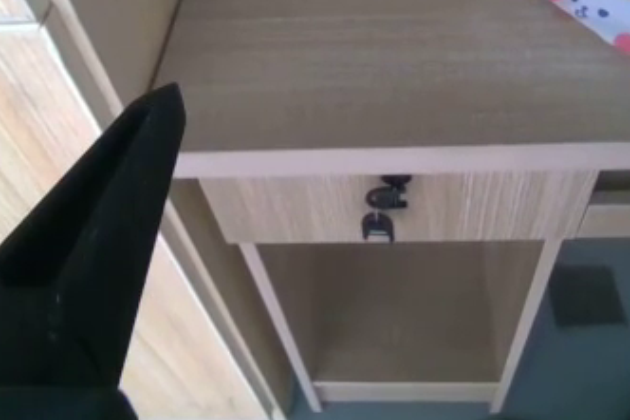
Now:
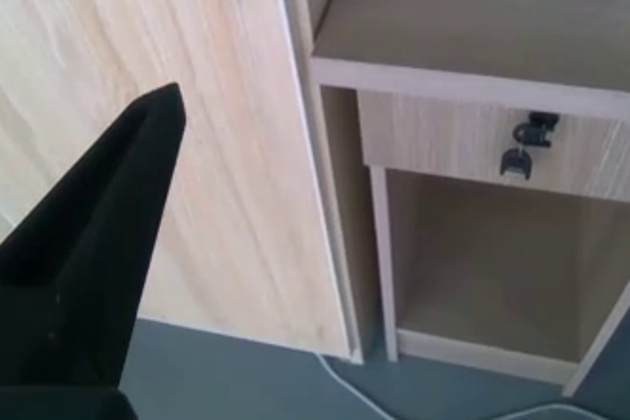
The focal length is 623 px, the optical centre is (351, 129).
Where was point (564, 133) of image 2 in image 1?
[421, 191]
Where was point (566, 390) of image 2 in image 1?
[493, 407]
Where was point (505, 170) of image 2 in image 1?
[367, 233]
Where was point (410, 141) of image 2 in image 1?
[268, 218]
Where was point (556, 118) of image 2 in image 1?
[408, 179]
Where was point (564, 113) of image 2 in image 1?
[415, 173]
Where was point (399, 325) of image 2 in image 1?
[314, 379]
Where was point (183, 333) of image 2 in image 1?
out of view
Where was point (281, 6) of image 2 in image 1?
[84, 107]
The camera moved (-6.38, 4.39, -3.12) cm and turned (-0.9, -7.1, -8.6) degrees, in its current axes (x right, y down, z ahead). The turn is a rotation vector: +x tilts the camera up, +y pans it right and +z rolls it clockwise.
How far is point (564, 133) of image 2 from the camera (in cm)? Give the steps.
In image 1: (421, 191)
Lens distortion: small
Without the rotation = (421, 191) rotated by (0.9, 7.1, 8.6) degrees = (491, 198)
Shift in x = 491 - 564 = -73 px
Pixels from centre = 491 - 351 = 140 px
Depth = (focal length * move right - pixels from centre * move ahead) / shift = (623 * (-6.38) - 140 * (-3.12)) / (-73) = (-3974.74 - (-436.8)) / (-73) = -3537.94 / (-73) = 48.5 cm
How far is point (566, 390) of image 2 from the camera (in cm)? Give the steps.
In image 1: (493, 407)
Lens distortion: small
Without the rotation = (493, 407) rotated by (0.9, 7.1, 8.6) degrees = (531, 429)
Shift in y = 429 - 390 = 39 px
Pixels from centre = 429 - 129 = 300 px
Depth = (focal length * move down - pixels from centre * move ahead) / shift = (623 * 4.39 - 300 * (-3.12)) / 39 = (2734.97 - (-936)) / 39 = 3670.97 / 39 = 94.1 cm
